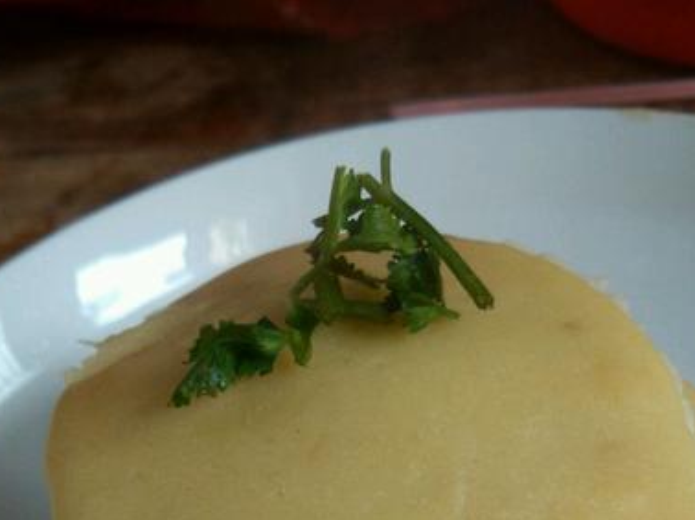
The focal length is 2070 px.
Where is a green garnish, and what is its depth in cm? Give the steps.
Pixel: (326, 289)
Edges: (171, 395), (432, 226)
Size in the image = sqrt((432 - 171)^2 + (395 - 226)^2) = 311 px
Physical size: about 5.0 cm
Distance = focal length * physical size / size in the image = 2070 * 5.0 / 311 = 33.3 cm
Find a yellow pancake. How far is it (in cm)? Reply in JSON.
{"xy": [396, 480], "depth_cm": 31.0}
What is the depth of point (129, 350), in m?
0.35
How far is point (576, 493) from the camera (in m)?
0.31
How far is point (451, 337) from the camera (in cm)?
33.1
